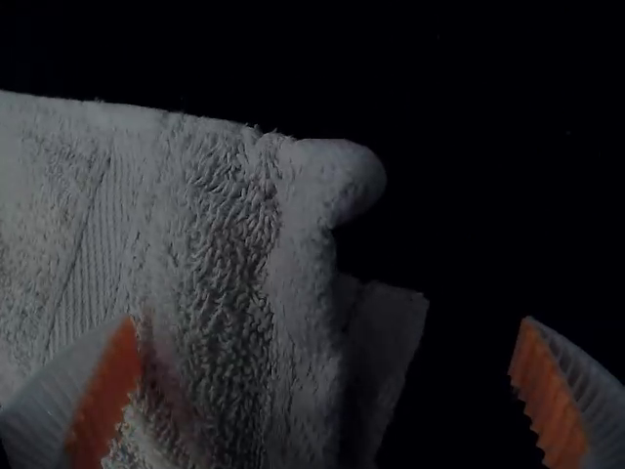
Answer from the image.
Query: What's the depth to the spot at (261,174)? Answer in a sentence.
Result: Measured from the camera, the spot at (261,174) is 0.126 metres away.
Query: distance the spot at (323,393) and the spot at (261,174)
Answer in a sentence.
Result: A straight line from the spot at (323,393) to the spot at (261,174) would be 0.052 metres long.
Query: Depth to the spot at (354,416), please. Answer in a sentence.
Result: The camera's distance to the spot at (354,416) comes out to 0.119 metres.
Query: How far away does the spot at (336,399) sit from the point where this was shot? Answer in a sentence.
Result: The depth of the spot at (336,399) is 0.115 metres.
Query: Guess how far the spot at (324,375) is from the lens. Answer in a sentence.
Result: The spot at (324,375) has a depth from the camera of 0.116 metres.
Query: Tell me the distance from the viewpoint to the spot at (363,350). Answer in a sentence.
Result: In this image, the depth of the spot at (363,350) is roughly 0.120 metres.
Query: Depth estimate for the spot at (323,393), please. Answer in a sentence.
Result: The z-distance from the camera to the spot at (323,393) is 0.115 metres.
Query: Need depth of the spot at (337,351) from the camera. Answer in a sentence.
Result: The range from the camera to the spot at (337,351) is 0.116 metres.
